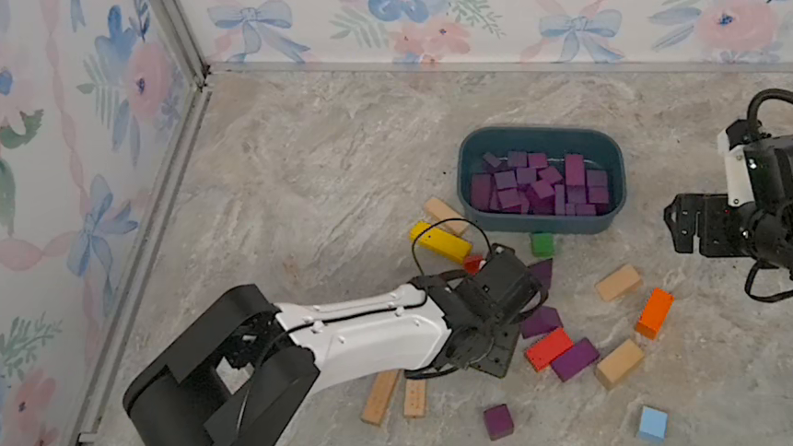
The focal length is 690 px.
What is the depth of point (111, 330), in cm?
96.9
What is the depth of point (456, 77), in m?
1.221
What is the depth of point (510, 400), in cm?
86.6
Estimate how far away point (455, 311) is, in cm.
67.1
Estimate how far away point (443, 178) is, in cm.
108.4
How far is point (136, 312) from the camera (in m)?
0.948
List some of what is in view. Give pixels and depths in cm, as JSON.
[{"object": "teal plastic storage bin", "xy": [540, 180], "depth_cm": 104.1}, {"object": "red rectangular brick", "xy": [540, 354], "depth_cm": 90.3}, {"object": "natural wood brick", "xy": [626, 279], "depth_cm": 96.5}]
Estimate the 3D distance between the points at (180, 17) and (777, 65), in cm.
106.0
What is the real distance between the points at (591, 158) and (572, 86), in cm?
18.6
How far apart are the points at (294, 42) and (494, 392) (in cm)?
69.9
